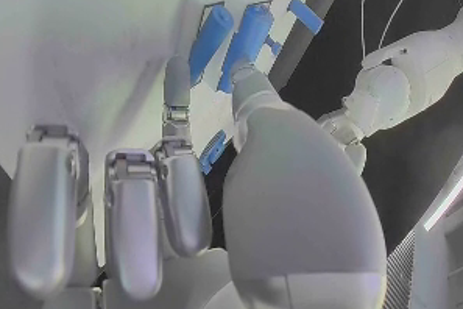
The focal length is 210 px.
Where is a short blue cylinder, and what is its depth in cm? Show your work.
Position in the image: (256, 24)
Endpoints: (230, 42), (257, 54)
Size in the image = sqrt((257 - 230)^2 + (54 - 42)^2) = 30 px
Actual size: about 2.0 cm
Depth = focal length * actual size / size in the image = 210 * 2.0 / 30 = 14.0 cm
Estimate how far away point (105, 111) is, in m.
0.11
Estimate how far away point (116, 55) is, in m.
0.09
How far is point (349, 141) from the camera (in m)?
0.33
